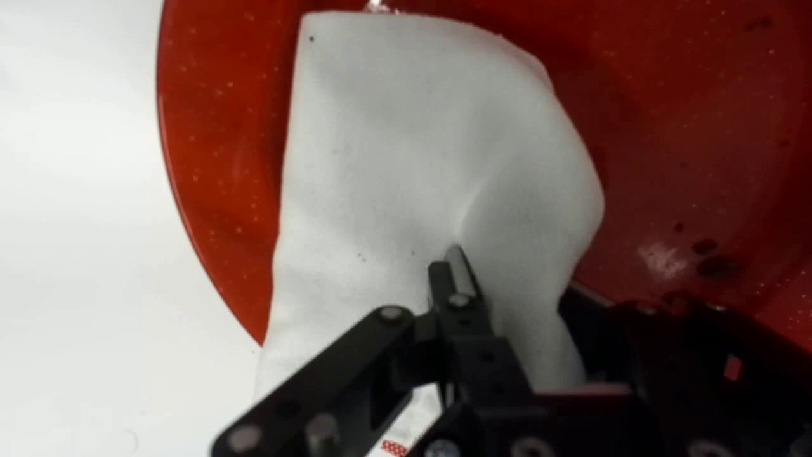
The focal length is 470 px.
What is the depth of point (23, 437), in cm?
31.2
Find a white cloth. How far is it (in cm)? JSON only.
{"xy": [438, 159], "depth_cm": 15.9}
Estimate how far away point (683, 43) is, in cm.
15.2
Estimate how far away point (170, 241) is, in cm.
22.7
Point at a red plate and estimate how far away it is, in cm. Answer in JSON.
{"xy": [681, 72], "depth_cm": 15.6}
